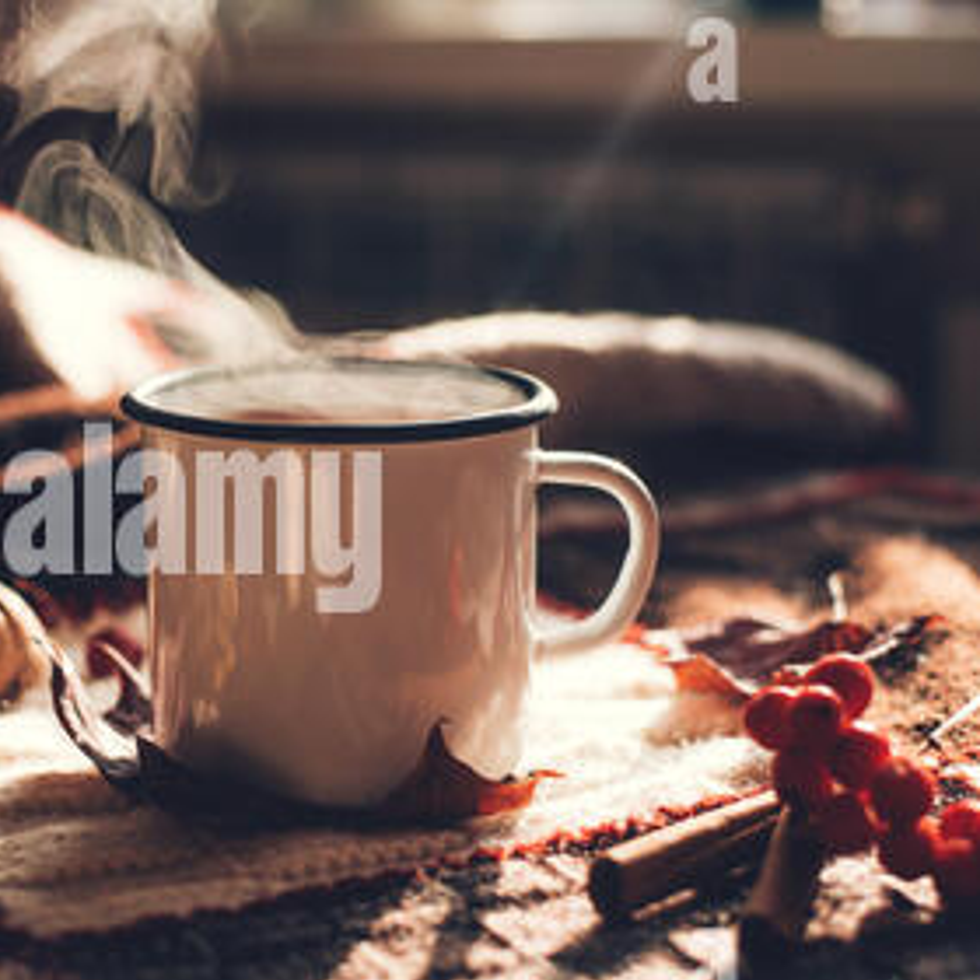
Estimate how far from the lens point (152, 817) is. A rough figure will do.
19 inches.
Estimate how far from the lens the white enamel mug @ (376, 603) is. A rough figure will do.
18 inches.
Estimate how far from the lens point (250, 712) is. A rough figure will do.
19 inches.
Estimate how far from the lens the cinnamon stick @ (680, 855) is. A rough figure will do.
18 inches.
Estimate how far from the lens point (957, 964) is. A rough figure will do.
17 inches.
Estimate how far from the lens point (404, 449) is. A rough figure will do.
18 inches.
